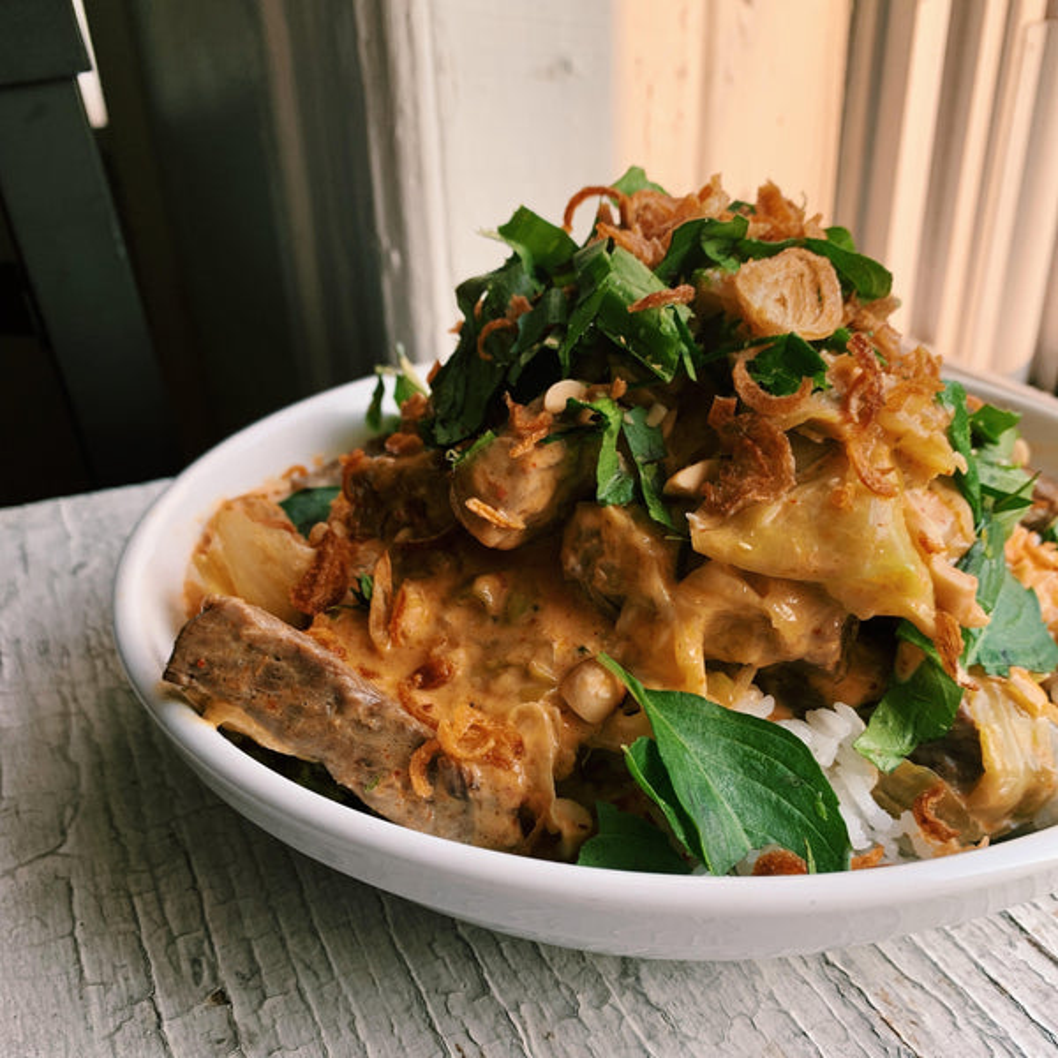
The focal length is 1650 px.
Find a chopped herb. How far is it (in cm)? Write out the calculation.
Position in the image: (910, 707)
Endpoints: (879, 767), (938, 656)
Span in the image = √((938 - 879)² + (767 - 656)²) = 126 px
Actual span ≈ 2.5 cm
Distance from the camera = focal length × actual span / span in the image = 1650 × 2.5 / 126 = 32.7 cm
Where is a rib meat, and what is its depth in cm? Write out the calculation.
Position in the image: (337, 723)
Endpoints: (182, 632), (524, 840)
Span in the image = √((524 - 182)² + (840 - 632)²) = 400 px
Actual span ≈ 7.6 cm
Distance from the camera = focal length × actual span / span in the image = 1650 × 7.6 / 400 = 31.4 cm
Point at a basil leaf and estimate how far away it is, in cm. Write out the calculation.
Position in the image: (741, 780)
Endpoints: (600, 660), (847, 866)
Span in the image = √((847 - 600)² + (866 - 660)²) = 322 px
Actual span ≈ 6.1 cm
Distance from the camera = focal length × actual span / span in the image = 1650 × 6.1 / 322 = 31.3 cm
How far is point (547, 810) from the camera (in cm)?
31.9
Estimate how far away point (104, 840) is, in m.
0.355
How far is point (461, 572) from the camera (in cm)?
35.0
